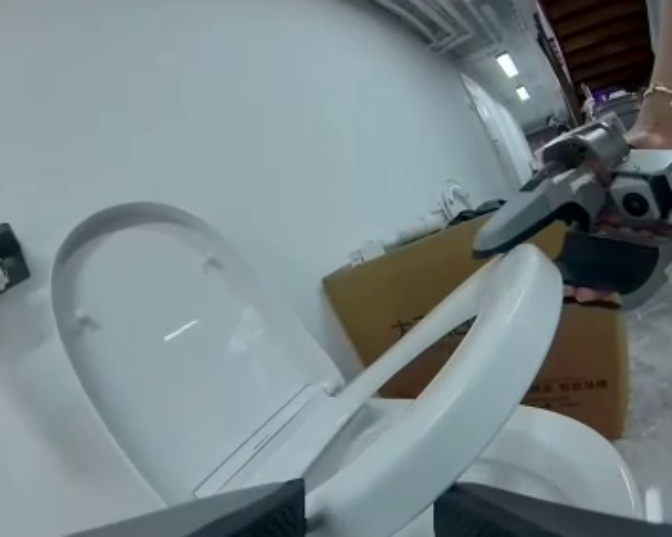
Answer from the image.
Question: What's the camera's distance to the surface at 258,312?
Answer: Around 57.5cm

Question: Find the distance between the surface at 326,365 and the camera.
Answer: Around 55.0cm

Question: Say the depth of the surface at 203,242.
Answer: Around 57.8cm

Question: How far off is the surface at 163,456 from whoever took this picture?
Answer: Around 34.8cm

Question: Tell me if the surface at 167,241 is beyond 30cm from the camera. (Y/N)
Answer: Y

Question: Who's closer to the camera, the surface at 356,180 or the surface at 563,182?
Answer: The surface at 563,182

